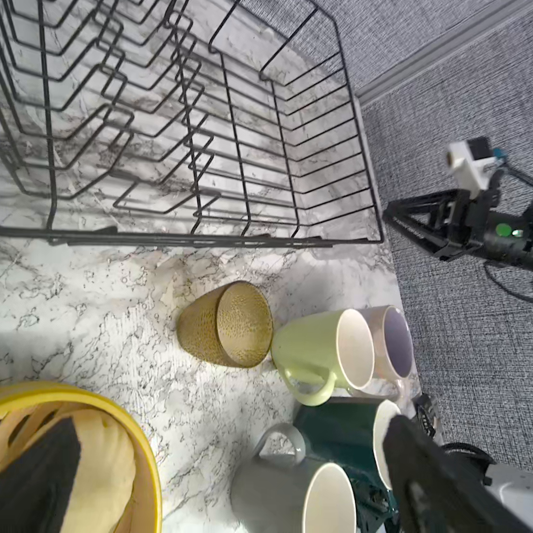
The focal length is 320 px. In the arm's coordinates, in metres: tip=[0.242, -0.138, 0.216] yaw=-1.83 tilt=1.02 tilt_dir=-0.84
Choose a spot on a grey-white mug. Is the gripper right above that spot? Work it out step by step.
Grey-white mug: pixel (290, 491)
Going straight down, the gripper lands at: (65, 403)
Offset right in the image ≈ 0.186 m
Offset up in the image ≈ -0.075 m
Image right, in the arm's axes = (cos(yaw), sin(yaw)) = (cos(-1.83), sin(-1.83)) = (-0.256, -0.967)
Image up, in the arm's axes = (-sin(yaw), cos(yaw)) = (0.967, -0.256)
Move = offset right · image right + offset up · image up = 0.186 · (-0.256, -0.967) + (-0.075) · (0.967, -0.256) = (-0.120, -0.161) m
New position = tip + move = (0.242, -0.138) + (-0.120, -0.161) = (0.122, -0.299) m
Distance to move = √((-0.120)² + (-0.161)²) = 0.201 m
Lined up (within 0.02 m)? 0.201 ≥ 0.02, so no
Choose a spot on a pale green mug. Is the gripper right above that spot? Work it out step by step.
Pale green mug: pixel (323, 345)
Going straight down, the gripper lands at: (65, 403)
Offset right in the image ≈ 0.253 m
Offset up in the image ≈ 0.041 m
Image right, in the arm's axes = (cos(yaw), sin(yaw)) = (cos(-1.83), sin(-1.83)) = (-0.256, -0.967)
Image up, in the arm's axes = (-sin(yaw), cos(yaw)) = (0.967, -0.256)
Move = offset right · image right + offset up · image up = 0.253 · (-0.256, -0.967) + 0.041 · (0.967, -0.256) = (-0.025, -0.255) m
New position = tip + move = (0.242, -0.138) + (-0.025, -0.255) = (0.217, -0.393) m
Distance to move = √((-0.025)² + (-0.255)²) = 0.256 m
Lined up (within 0.02 m)? 0.256 ≥ 0.02, so no
